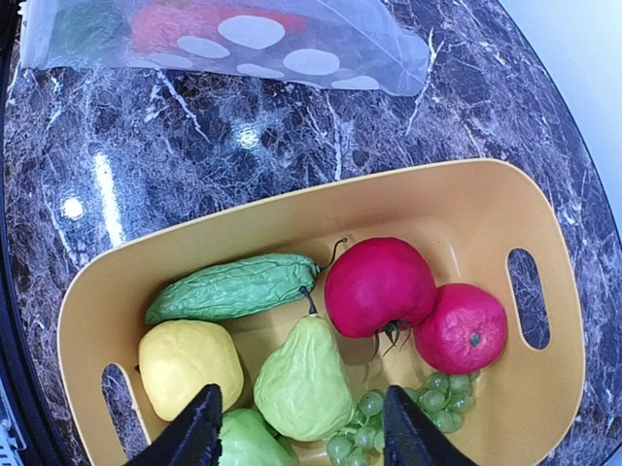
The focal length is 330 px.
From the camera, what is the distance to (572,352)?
0.553 ft

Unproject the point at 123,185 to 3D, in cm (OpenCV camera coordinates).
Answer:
(-16.3, -4.4, 27.3)

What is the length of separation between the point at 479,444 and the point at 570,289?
0.434 ft

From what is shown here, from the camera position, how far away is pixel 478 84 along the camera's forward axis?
32.6cm

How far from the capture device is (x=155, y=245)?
16.0 centimetres

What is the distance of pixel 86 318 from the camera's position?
158 mm

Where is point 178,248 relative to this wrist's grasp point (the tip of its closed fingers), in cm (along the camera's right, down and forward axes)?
(-6.9, -4.4, 8.2)

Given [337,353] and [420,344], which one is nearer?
[337,353]

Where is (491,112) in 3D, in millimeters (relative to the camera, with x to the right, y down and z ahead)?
(215, -138, 320)

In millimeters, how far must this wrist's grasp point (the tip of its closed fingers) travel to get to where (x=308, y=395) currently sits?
107

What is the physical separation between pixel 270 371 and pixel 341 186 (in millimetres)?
123

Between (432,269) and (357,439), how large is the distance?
157 mm

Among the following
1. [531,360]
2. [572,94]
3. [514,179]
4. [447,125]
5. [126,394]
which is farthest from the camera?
[572,94]

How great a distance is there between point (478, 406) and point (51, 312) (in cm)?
39.9

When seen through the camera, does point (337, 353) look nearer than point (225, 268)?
Yes

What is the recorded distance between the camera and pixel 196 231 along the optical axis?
16.4cm

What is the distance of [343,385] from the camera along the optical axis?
19.8 cm

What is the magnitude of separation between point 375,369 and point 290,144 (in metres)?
0.210

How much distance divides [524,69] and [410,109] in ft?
0.699

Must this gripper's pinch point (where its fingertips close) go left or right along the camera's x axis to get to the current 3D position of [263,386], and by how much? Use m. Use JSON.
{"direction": "left", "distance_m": 0.025}

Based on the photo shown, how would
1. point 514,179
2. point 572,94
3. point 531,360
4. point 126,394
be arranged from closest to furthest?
point 514,179 < point 531,360 < point 126,394 < point 572,94

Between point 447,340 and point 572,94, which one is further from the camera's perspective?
point 572,94

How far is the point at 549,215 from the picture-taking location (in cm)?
17.6

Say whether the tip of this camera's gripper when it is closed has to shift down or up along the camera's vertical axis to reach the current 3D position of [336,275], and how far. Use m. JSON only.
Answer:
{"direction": "up", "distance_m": 0.025}

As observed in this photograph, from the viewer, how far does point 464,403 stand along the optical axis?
8.97 inches

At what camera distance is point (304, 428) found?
7.36 inches

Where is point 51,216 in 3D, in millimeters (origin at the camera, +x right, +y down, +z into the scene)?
(-246, -17, 262)
